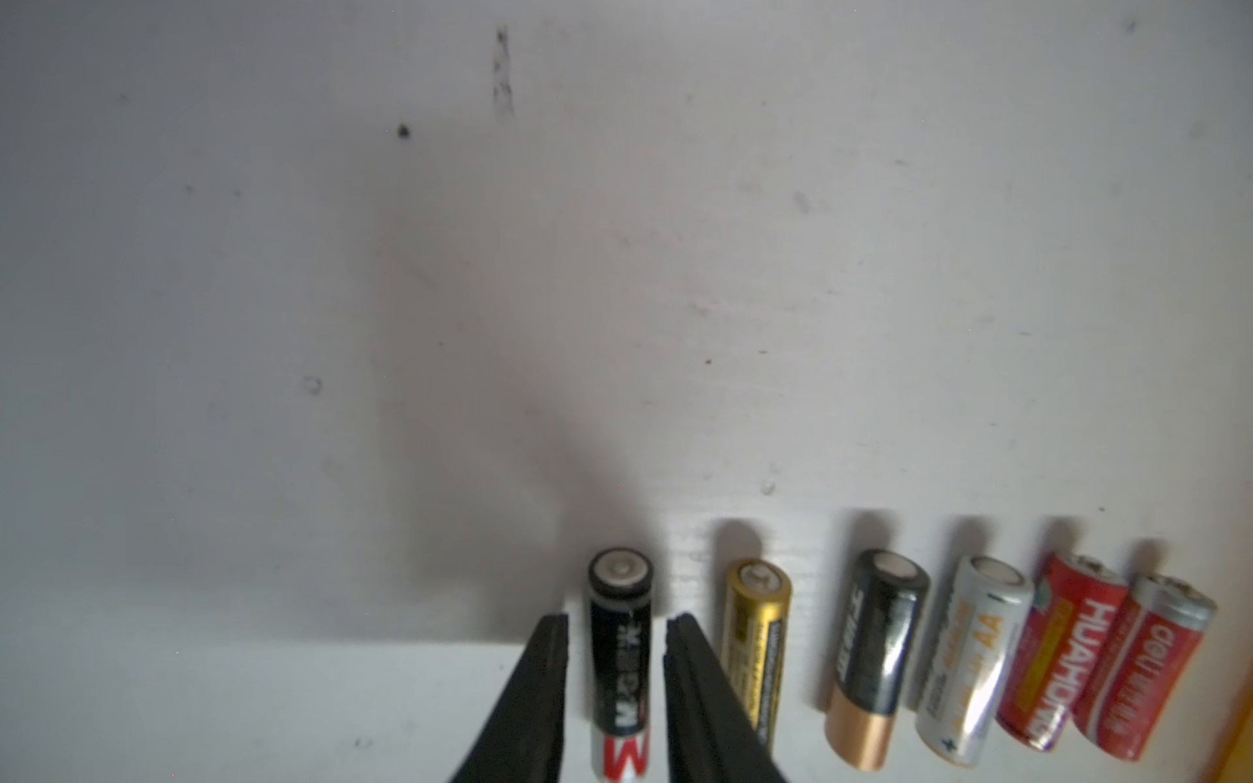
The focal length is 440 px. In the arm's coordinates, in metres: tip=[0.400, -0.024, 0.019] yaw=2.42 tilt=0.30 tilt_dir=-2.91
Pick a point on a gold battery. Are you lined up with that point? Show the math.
Gold battery: pixel (759, 585)
Going straight down, the gripper lands at: (621, 632)
Error right in the picture ≈ 0.028 m
Error up in the picture ≈ 0.012 m
Picture right, in the arm's axes = (cos(yaw), sin(yaw)) = (cos(2.42), sin(2.42)) = (-0.751, 0.661)
Picture up, in the arm's axes = (-sin(yaw), cos(yaw)) = (-0.661, -0.751)
Move = error right * picture right + error up * picture up = 0.028 * (-0.751, 0.661) + 0.012 * (-0.661, -0.751) = (-0.029, 0.009) m
New position = tip + move = (0.400, -0.024) + (-0.029, 0.009) = (0.371, -0.015) m
Distance to move = sqrt((-0.029)^2 + 0.009^2) = 0.030 m
Lined up (within 0.02 m)? 0.030 >= 0.02, so no
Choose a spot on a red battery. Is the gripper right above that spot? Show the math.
Red battery: pixel (1081, 591)
Going straight down, the gripper lands at: (621, 632)
Error right in the picture ≈ 0.111 m
Error up in the picture ≈ 0.001 m
Picture right, in the arm's axes = (cos(yaw), sin(yaw)) = (cos(2.42), sin(2.42)) = (-0.751, 0.661)
Picture up, in the arm's axes = (-sin(yaw), cos(yaw)) = (-0.661, -0.751)
Move = error right * picture right + error up * picture up = 0.111 * (-0.751, 0.661) + 0.001 * (-0.661, -0.751) = (-0.084, 0.073) m
New position = tip + move = (0.400, -0.024) + (-0.084, 0.073) = (0.316, 0.049) m
Distance to move = sqrt((-0.084)^2 + 0.073^2) = 0.111 m
Lined up (within 0.02 m)? 0.111 >= 0.02, so no
